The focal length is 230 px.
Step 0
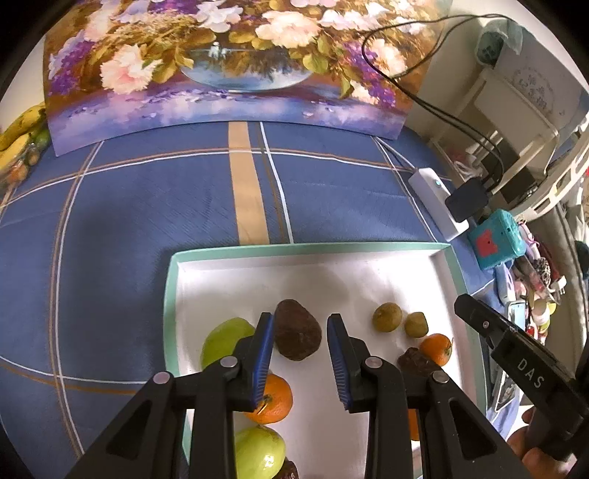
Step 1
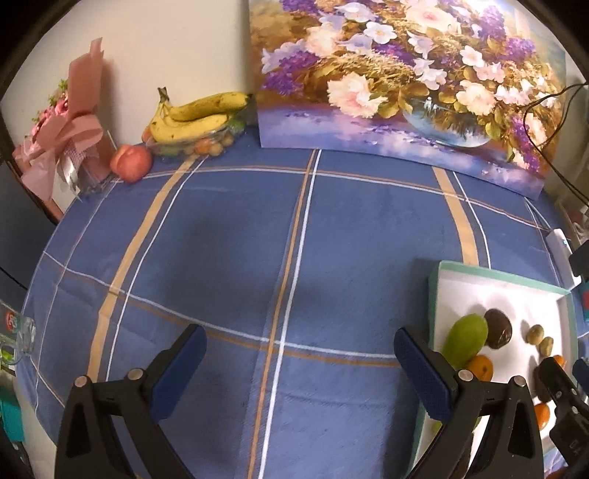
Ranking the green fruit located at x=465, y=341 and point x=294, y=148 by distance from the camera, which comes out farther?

Point x=294, y=148.

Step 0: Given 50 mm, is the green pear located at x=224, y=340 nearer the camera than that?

No.

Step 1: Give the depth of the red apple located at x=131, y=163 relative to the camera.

313 mm.

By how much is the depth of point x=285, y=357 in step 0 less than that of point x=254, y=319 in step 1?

44 mm.

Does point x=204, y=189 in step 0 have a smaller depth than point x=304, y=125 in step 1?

Yes.

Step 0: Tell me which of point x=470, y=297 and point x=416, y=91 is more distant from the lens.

Point x=416, y=91.

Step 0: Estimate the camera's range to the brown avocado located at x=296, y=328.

146 mm.

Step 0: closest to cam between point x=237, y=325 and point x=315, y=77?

Point x=237, y=325.

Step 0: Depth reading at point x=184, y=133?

230 mm.

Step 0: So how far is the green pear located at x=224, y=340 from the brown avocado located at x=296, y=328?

48 mm.

